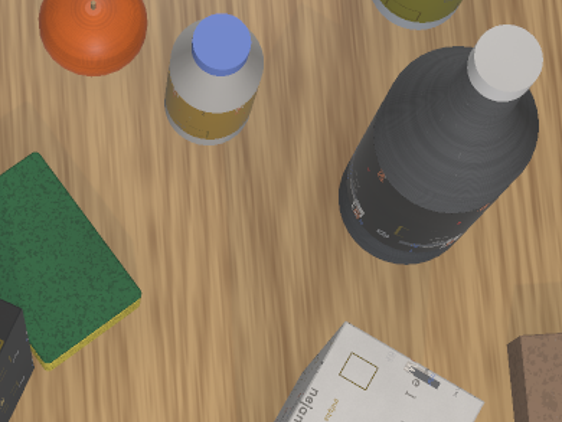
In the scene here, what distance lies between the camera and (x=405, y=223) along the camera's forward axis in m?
1.06

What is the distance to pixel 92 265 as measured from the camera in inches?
43.74

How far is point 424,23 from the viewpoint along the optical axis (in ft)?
3.88

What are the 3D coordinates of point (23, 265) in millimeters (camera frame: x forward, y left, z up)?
(1108, 138, -29)

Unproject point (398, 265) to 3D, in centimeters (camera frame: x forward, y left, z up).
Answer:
(116.6, -6.6, -3.1)

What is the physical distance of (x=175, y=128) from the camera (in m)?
1.17

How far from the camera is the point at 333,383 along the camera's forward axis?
3.105 feet

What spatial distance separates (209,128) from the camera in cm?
113.0

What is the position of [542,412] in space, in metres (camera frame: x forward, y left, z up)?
(1.117, -0.141, -0.109)

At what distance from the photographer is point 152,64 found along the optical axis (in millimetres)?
1176

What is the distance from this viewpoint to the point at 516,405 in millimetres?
1145

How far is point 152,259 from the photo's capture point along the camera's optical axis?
1.15 m
